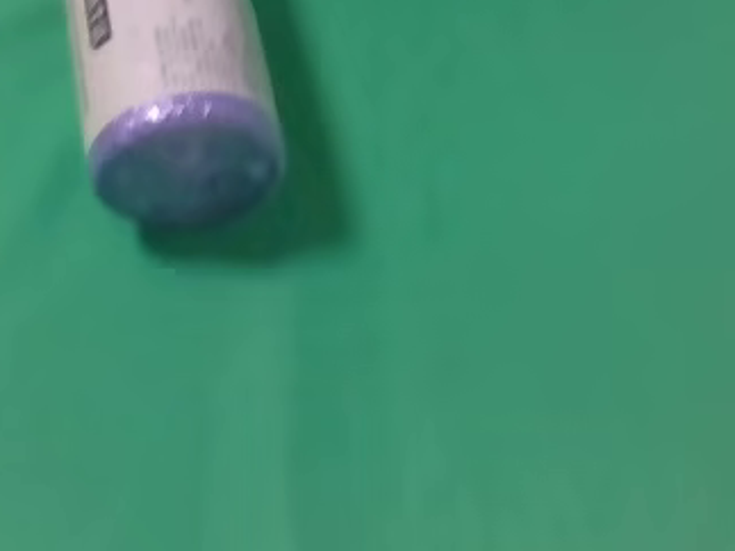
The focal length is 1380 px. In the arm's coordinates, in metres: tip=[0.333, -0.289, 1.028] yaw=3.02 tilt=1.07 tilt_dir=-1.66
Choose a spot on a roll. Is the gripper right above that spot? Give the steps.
Roll: pixel (178, 110)
Going straight down, the gripper lands: below the image
Error right in the image ≈ -0.005 m
Error up in the image ≈ 0.203 m
Image right, in the arm's axes = (cos(yaw), sin(yaw)) = (cos(3.02), sin(3.02)) = (-0.993, 0.121)
Image up, in the arm's axes = (-sin(yaw), cos(yaw)) = (-0.121, -0.993)
Move = error right × image right + error up × image up = -0.005 × (-0.993, 0.121) + 0.203 × (-0.121, -0.993) = (-0.020, -0.202) m
New position = tip + move = (0.333, -0.289) + (-0.020, -0.202) = (0.313, -0.491) m
Length of the move = √((-0.020)² + (-0.202)²) = 0.203 m
Lined up (within 0.02 m)? 0.203 ≥ 0.02, so no
